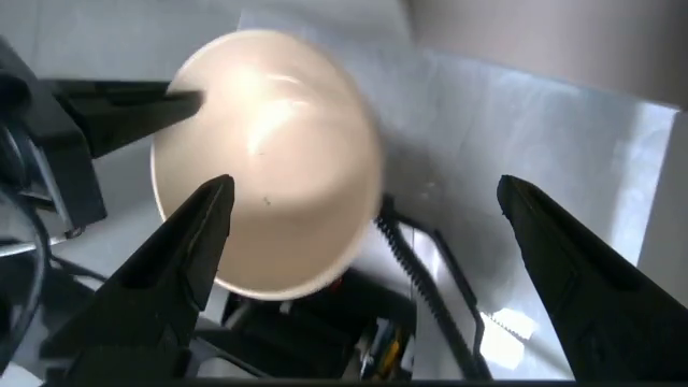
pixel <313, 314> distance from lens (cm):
57.5
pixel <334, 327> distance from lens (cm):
56.1
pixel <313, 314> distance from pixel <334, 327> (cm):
4.1
